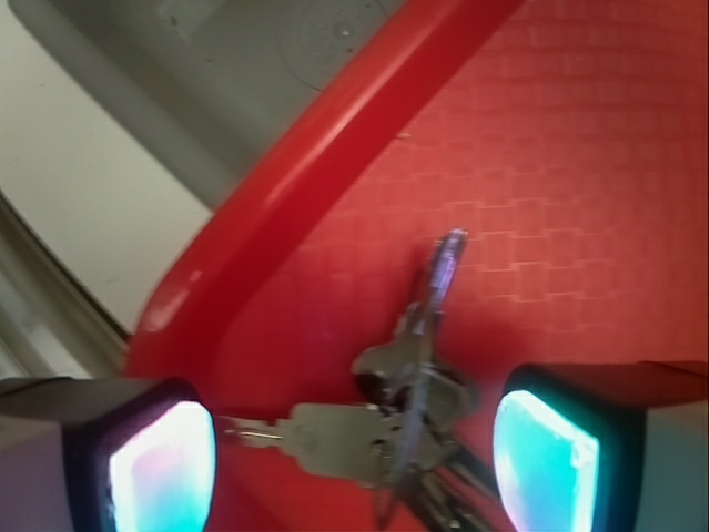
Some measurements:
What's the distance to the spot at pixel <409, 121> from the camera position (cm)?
around 9.9 centimetres
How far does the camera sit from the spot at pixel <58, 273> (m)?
around 0.114 metres
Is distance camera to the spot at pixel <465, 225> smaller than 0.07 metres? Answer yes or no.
no
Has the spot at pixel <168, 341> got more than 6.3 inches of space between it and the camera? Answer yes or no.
no
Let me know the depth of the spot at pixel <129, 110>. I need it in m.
around 0.112 metres
